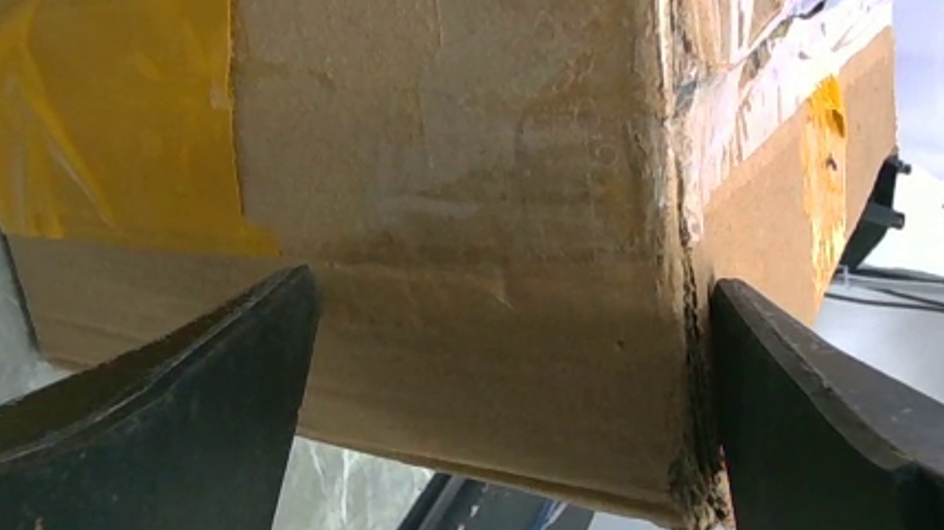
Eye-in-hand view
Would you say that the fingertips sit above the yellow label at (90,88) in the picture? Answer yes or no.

No

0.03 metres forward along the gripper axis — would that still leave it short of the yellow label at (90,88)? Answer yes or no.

Yes

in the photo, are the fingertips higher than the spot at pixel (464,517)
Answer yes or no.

Yes

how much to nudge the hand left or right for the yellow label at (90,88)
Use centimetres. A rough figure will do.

Left by 8 centimetres

